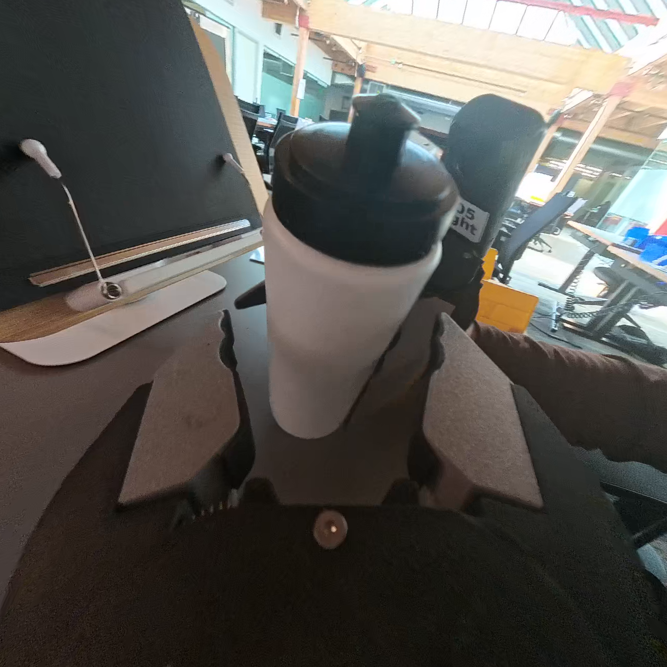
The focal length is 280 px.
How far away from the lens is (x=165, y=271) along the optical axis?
21.9cm

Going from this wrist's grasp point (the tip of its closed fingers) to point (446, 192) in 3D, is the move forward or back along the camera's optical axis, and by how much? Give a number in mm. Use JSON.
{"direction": "back", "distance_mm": 65}

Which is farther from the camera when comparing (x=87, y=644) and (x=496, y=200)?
(x=496, y=200)

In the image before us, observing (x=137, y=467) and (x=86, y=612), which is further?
(x=137, y=467)

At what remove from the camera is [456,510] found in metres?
0.07

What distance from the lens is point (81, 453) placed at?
188mm

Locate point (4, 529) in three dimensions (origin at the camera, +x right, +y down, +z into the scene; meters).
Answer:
(-0.176, 0.105, 0.150)

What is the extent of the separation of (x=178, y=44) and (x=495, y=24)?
23.546 ft

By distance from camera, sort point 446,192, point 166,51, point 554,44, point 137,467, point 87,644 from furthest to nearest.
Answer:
1. point 554,44
2. point 166,51
3. point 446,192
4. point 137,467
5. point 87,644

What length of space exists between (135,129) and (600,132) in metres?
7.52

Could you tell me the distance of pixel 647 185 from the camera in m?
4.45

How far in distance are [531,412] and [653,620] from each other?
44.5 centimetres

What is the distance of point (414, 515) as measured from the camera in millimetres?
52

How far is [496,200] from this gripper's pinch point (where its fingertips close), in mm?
116

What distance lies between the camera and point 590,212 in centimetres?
493.7

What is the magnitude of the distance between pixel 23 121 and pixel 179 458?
0.775 feet

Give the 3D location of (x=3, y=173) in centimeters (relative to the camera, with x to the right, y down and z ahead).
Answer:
(-18.5, -8.9, 15.6)

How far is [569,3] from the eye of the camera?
4.11 meters

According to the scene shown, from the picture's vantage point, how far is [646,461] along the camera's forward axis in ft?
0.99

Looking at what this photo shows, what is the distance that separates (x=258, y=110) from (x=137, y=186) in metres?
2.93

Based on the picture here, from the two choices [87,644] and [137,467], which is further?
[137,467]

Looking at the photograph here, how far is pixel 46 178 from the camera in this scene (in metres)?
0.17

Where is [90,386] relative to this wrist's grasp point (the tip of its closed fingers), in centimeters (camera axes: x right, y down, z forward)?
(-19.8, 5.7, 7.5)

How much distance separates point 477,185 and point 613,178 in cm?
728.5

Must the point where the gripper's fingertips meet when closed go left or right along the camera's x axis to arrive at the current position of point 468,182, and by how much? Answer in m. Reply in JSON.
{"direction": "right", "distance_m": 0.081}

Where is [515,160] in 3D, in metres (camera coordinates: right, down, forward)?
(0.093, -0.088, 0.143)

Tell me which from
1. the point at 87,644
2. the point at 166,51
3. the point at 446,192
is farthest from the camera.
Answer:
the point at 166,51
